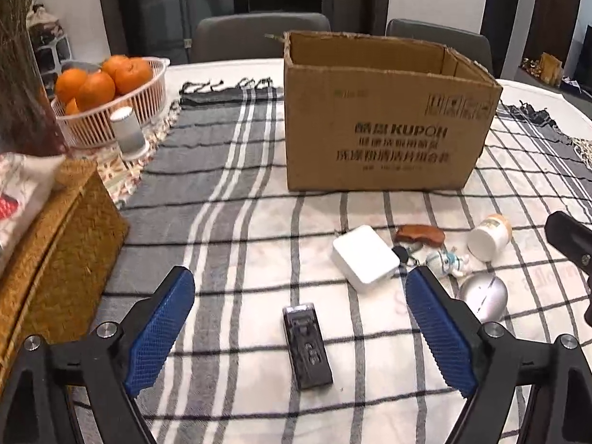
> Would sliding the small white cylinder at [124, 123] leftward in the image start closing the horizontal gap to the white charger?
no
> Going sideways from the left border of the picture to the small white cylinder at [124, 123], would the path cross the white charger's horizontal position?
no
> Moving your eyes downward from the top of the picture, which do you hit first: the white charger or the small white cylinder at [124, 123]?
the small white cylinder
